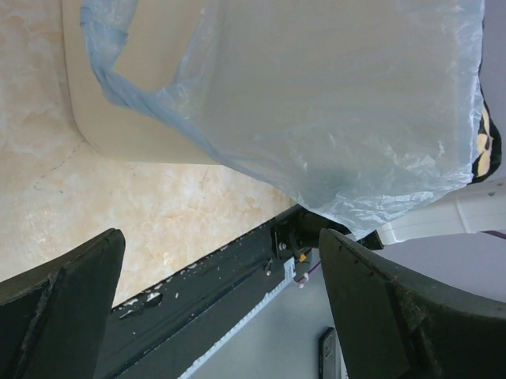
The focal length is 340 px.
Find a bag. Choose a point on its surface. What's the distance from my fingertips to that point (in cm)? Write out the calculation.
Where the fingertips would meet: pixel (219, 234), depth ≈ 14.9 cm
Bag: pixel (322, 94), depth ≈ 14.2 cm
Forward = object depth - fingertip depth = 14.2 - 14.9 = -0.7 cm
Right of the fingertips ≈ 4.3 cm
Down from the fingertips ≈ -5.9 cm
Total distance = √(forward² + right² + down²) = √((-0.7)² + 4.3² + (-5.9)²) = 7.3 cm
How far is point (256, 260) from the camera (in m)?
0.52
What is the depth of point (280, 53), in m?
0.14
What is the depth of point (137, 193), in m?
0.34
